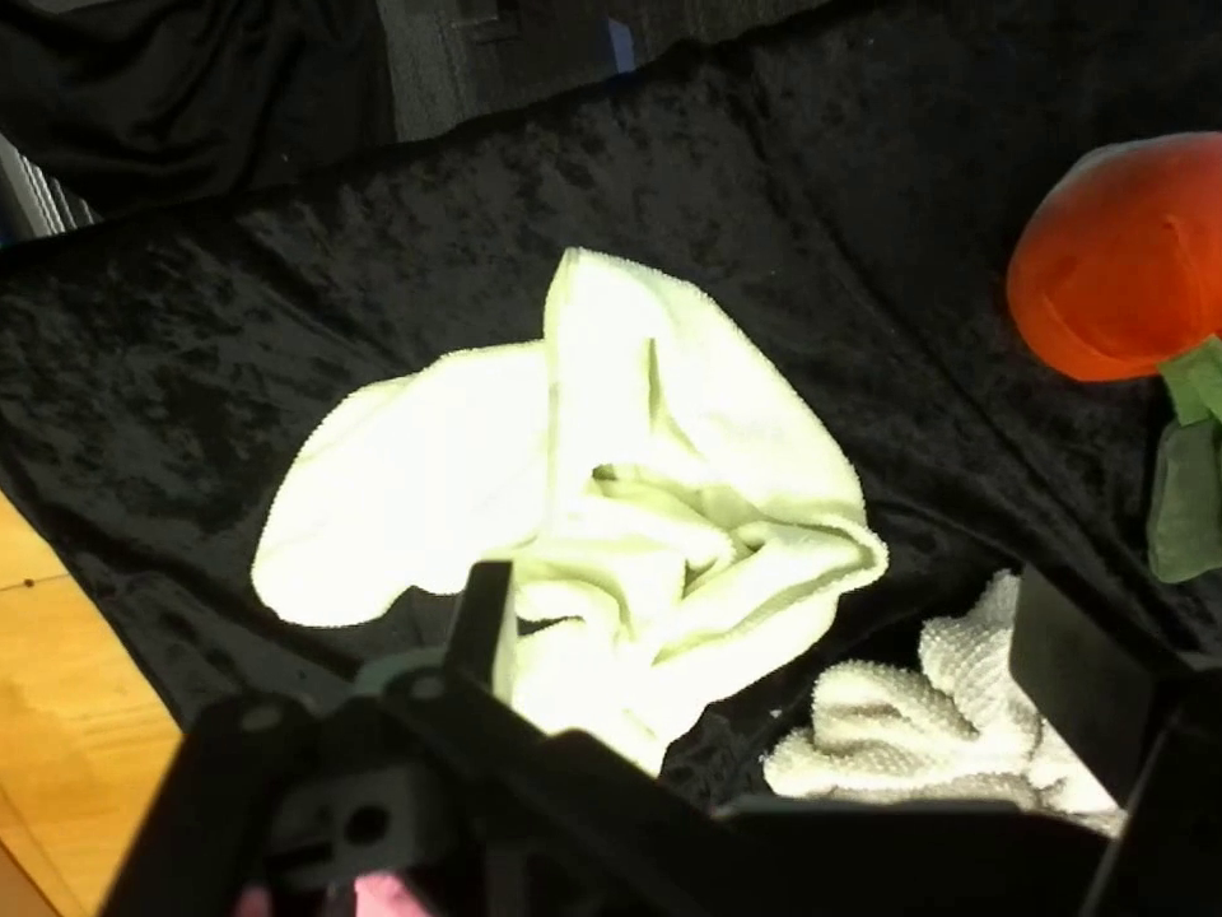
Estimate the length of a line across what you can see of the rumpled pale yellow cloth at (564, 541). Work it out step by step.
Real size ≈ 20.0 cm
Endpoints: (425, 370), (703, 711)
Size in pixels = √((703 − 425)² + (711 − 370)²) = 440 px
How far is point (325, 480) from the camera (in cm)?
41.8
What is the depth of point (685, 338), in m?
0.354
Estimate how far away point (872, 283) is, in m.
0.361
